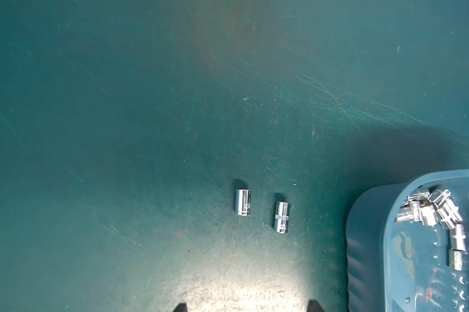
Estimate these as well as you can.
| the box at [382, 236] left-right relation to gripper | right |
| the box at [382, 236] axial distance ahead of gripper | 6.1 cm |
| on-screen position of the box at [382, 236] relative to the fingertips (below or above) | above |
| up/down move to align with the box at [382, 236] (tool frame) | down 2.7 cm |
